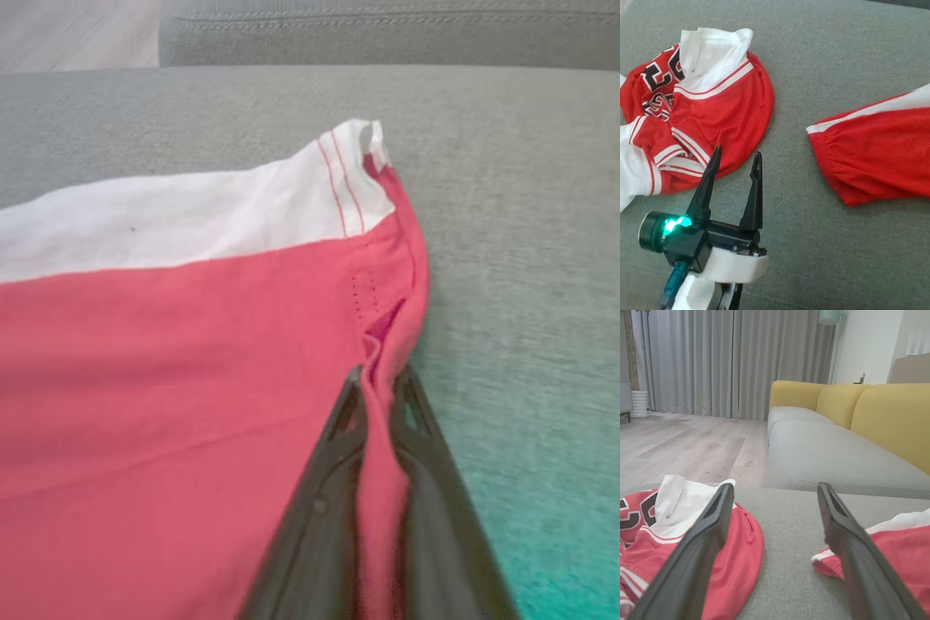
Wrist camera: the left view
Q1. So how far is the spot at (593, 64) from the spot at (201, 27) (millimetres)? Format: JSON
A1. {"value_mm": 322}

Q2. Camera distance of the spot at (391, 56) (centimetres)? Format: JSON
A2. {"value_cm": 34.4}

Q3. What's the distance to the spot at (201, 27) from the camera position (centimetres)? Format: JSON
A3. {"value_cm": 39.9}

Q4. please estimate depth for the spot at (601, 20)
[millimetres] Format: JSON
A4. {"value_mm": 279}

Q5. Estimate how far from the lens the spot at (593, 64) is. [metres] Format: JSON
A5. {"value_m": 0.293}

